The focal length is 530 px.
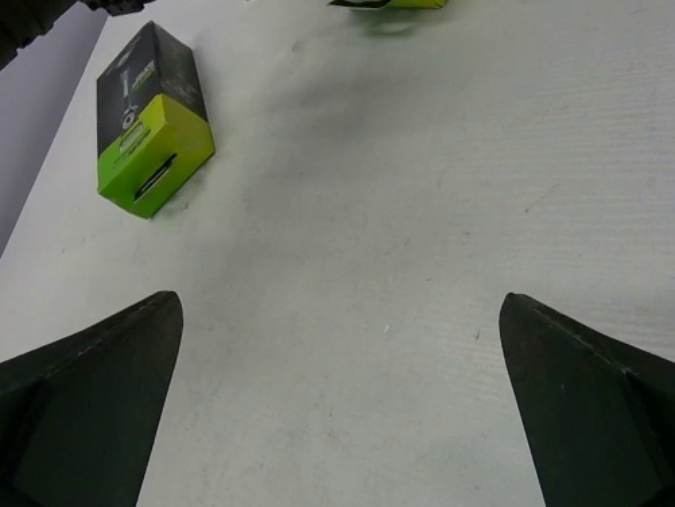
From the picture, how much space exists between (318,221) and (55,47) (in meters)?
0.662

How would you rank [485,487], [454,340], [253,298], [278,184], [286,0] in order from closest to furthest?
[485,487] → [454,340] → [253,298] → [278,184] → [286,0]

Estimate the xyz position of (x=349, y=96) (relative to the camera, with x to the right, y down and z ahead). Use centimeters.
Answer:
(0.9, -11.6, 38.7)

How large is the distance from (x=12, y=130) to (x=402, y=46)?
642 mm

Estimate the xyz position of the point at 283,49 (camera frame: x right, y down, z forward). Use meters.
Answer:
(-0.048, -0.182, 0.465)

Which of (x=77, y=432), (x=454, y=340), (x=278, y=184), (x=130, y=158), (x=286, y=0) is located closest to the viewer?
(x=77, y=432)

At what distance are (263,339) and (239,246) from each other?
0.275 ft

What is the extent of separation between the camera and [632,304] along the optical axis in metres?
0.226

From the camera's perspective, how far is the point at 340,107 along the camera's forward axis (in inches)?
15.34

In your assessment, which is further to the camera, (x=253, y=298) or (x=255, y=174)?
(x=255, y=174)

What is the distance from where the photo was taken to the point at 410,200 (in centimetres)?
31.9

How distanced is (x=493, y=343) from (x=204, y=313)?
22.9 centimetres

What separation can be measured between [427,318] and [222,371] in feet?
0.522

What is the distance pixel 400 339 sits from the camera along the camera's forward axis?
0.953 feet

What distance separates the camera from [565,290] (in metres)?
0.245

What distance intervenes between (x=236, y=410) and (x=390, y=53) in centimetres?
26.8

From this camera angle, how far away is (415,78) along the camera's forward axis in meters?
0.352

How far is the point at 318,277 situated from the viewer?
344mm

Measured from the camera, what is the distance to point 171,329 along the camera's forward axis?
0.144 metres

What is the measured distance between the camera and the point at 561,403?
0.107 metres

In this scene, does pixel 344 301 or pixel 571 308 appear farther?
pixel 344 301

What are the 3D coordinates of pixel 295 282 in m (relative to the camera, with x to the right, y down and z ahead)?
(-0.028, 0.019, 0.355)
